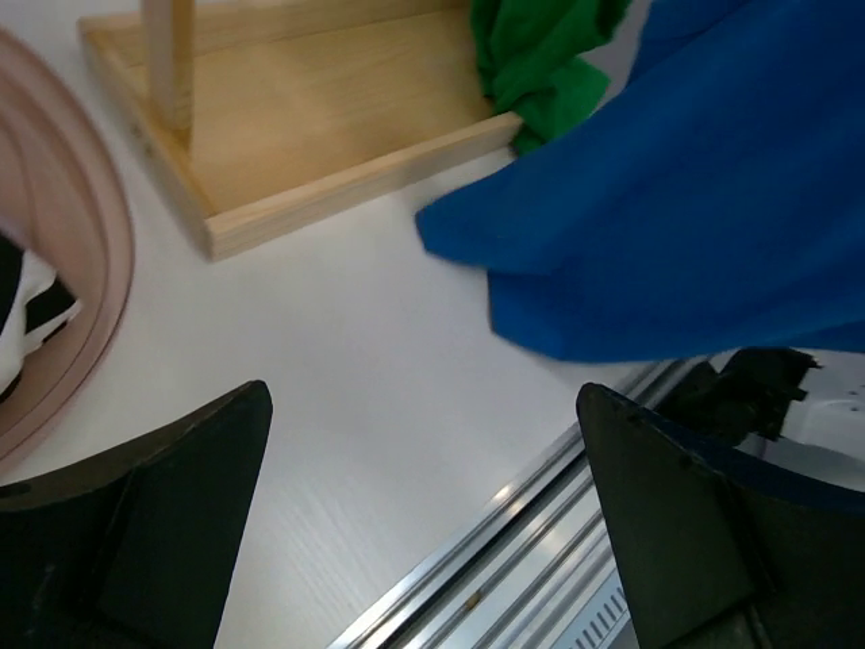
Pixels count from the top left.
<question>right shift needed to reach the blue fabric seen at <689, 223>? Yes or no?</question>
<answer>yes</answer>
<question>After going 100 mm forward, am I still short of the black-and-white striped garment seen at <37, 304>? Yes or no?</question>
<answer>yes</answer>
<question>tcp to the blue fabric seen at <689, 223> along the approach axis, how far
(Unit: millimeters) Just the number.</question>
<answer>253</answer>
